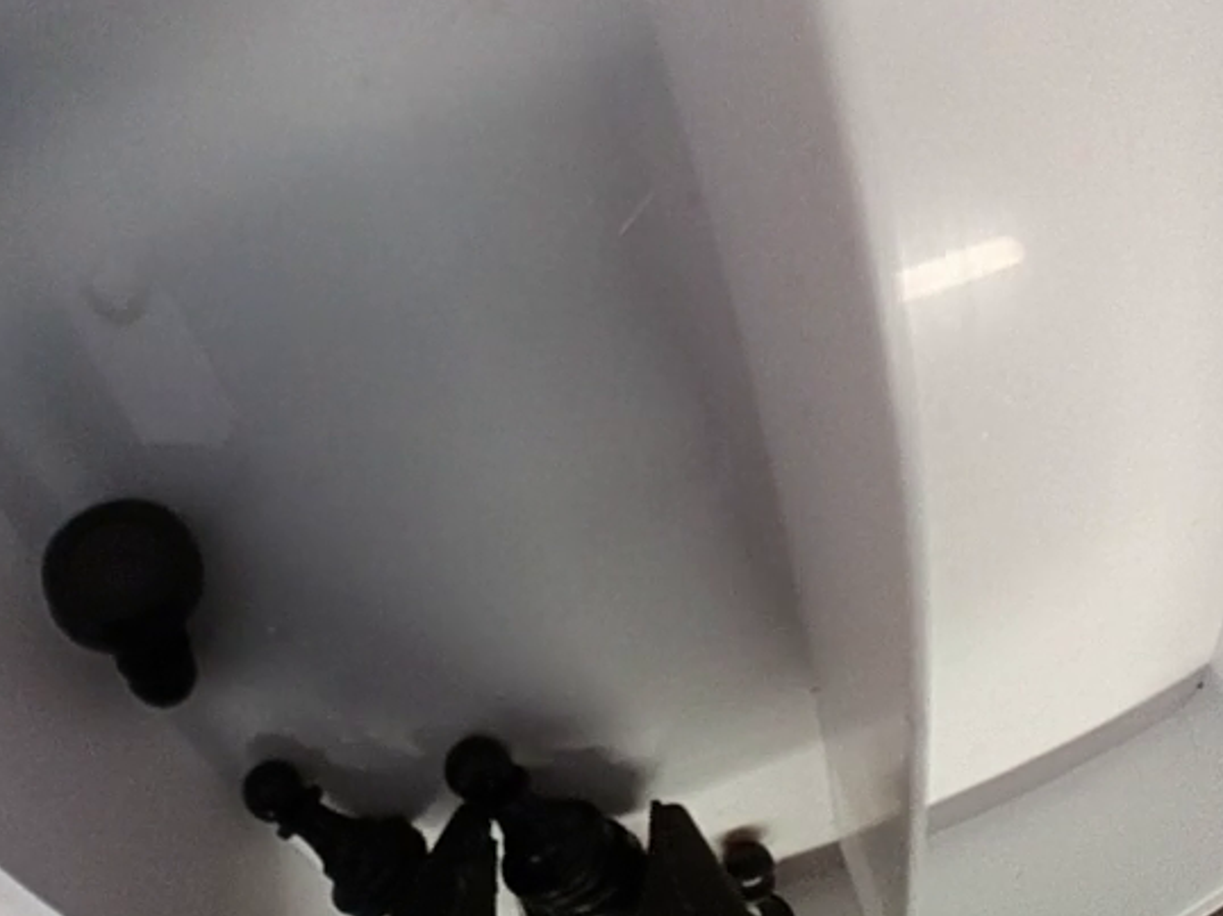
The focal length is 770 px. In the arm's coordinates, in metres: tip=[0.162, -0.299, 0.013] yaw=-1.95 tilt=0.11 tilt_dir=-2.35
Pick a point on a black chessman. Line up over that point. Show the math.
Black chessman: at (542, 839)
Going straight down, the gripper lands at: (573, 837)
Gap right in the picture ≈ -0.004 m
Gap up in the picture ≈ 0.006 m
Picture right, in the arm's axes = (cos(yaw), sin(yaw)) = (cos(-1.95), sin(-1.95)) = (-0.370, -0.929)
Picture up, in the arm's axes = (-sin(yaw), cos(yaw)) = (0.929, -0.370)
Move = gap right × picture right + gap up × picture up = -0.004 × (-0.370, -0.929) + 0.006 × (0.929, -0.370) = (0.007, 0.001) m
Goal = tip + move = (0.162, -0.299) + (0.007, 0.001) = (0.169, -0.298) m
Length of the move = √(0.007² + 0.001²) = 0.007 m
Lined up to begin with (within 0.02 m)? 0.007 < 0.02, so yes
